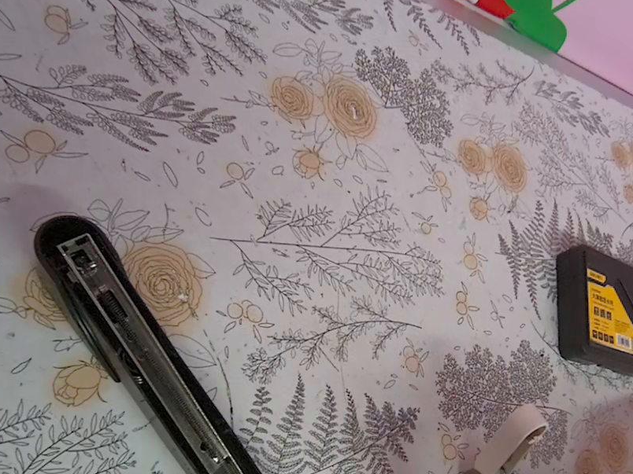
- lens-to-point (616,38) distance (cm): 53
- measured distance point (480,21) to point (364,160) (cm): 21
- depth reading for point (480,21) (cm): 49
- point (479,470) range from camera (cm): 30
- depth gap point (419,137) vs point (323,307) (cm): 8
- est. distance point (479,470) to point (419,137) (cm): 23
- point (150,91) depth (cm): 32
